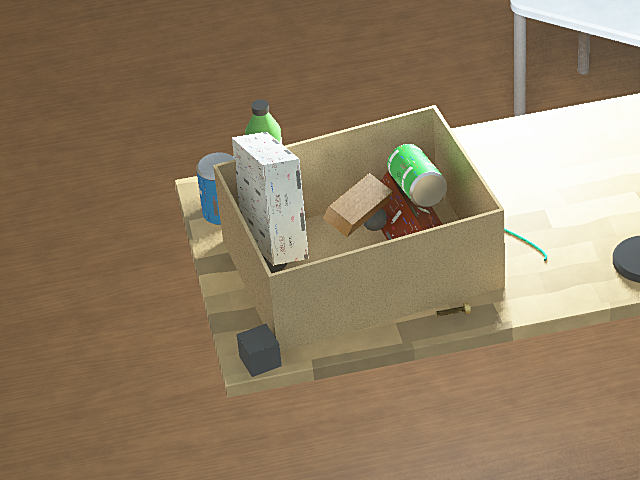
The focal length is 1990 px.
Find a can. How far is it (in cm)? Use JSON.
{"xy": [416, 175], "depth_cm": 328.2}
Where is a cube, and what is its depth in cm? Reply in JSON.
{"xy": [259, 350], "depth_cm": 316.4}
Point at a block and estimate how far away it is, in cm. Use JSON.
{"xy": [357, 205], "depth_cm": 328.7}
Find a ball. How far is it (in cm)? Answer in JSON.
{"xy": [376, 221], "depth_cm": 333.5}
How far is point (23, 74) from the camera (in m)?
5.250
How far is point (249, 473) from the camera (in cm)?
414.9
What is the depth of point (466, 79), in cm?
510.9
